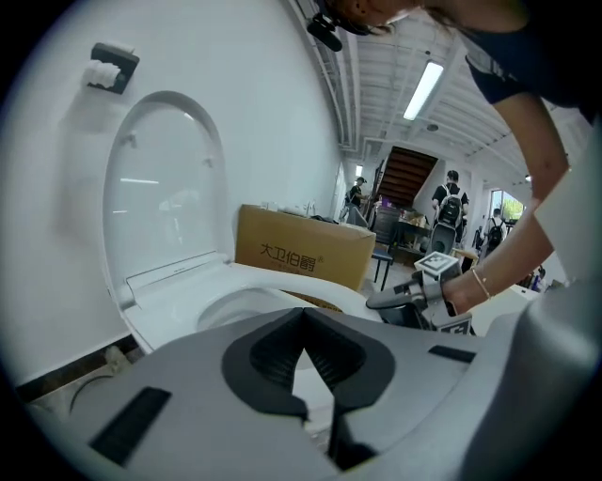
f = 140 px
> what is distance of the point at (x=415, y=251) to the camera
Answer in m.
about 2.628 m
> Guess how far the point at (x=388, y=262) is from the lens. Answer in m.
about 1.224 m
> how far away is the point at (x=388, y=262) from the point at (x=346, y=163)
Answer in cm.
about 422.5 cm
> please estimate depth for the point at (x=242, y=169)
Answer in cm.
about 77.9 cm
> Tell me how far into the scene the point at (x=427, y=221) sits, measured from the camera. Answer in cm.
about 256.0 cm
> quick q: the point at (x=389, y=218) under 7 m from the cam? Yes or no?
yes
